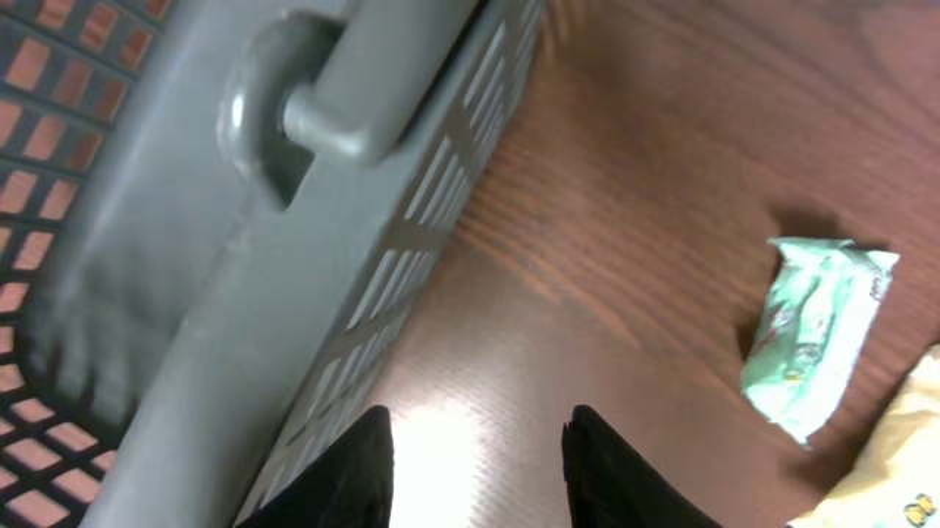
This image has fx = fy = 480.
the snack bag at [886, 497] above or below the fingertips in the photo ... below
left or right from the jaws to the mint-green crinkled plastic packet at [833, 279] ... right
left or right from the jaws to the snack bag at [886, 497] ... right
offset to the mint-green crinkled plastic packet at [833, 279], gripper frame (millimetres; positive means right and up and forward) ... 199, -49, 161
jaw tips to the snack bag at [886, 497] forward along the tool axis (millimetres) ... 103
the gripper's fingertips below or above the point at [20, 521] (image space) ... above
